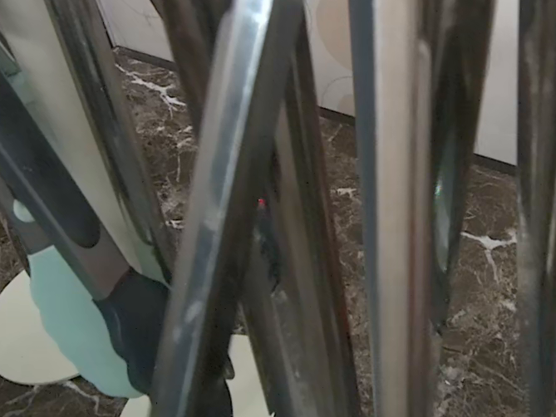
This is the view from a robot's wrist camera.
pixel [75, 331] vs pixel [91, 234] nearer	pixel [91, 234]
pixel [145, 242] depth estimate (inches)	10
viewer distance to pixel [18, 307] (inches)	22
